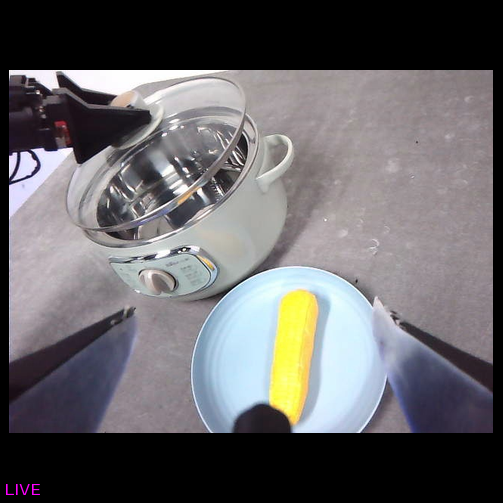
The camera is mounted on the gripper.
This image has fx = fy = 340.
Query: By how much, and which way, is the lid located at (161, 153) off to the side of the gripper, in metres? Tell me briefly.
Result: Approximately 0.13 m to the left.
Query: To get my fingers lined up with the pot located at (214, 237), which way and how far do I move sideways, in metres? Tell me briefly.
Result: Roughly 0.04 m to the left.
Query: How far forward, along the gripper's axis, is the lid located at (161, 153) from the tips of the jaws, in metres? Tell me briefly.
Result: Roughly 0.38 m.
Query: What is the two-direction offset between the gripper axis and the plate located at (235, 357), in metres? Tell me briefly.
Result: 0.02 m to the left and 0.17 m down, roughly.
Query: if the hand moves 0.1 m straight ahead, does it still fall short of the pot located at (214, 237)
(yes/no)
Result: yes
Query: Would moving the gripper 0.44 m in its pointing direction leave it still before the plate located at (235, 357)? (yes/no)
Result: no
